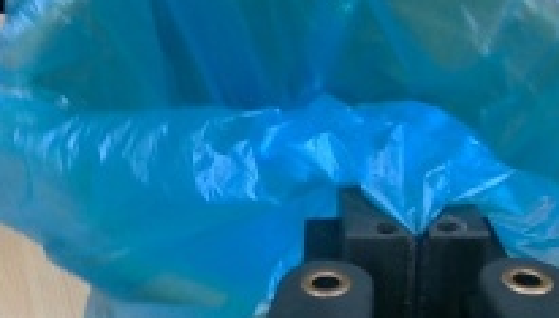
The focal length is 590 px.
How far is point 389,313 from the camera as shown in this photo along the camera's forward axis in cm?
7.9

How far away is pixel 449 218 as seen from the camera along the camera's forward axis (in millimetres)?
82

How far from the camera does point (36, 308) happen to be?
1.177 ft

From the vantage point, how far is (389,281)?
0.079m

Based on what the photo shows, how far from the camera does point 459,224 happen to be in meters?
0.081

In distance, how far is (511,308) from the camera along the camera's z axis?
63 mm

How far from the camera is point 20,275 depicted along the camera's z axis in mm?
372

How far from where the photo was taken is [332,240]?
87 millimetres
